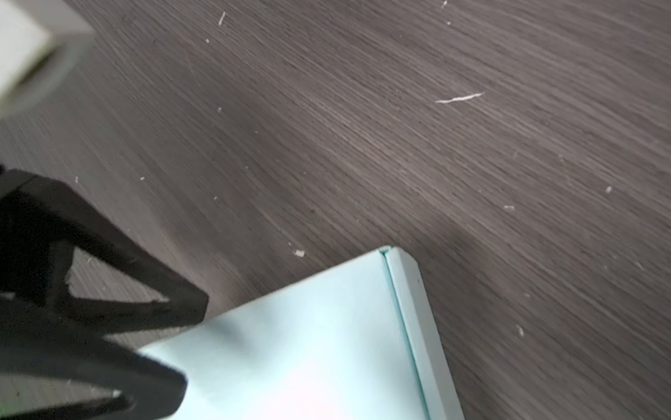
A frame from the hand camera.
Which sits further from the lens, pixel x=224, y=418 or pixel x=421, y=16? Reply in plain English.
Farther: pixel x=421, y=16
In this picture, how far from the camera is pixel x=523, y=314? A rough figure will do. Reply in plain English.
Around 16 cm.
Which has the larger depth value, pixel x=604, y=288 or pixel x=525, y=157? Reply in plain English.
Pixel x=525, y=157, it's more distant.
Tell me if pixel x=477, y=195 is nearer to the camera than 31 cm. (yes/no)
yes
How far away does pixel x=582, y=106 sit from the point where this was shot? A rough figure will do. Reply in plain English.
Estimated at 17 cm.
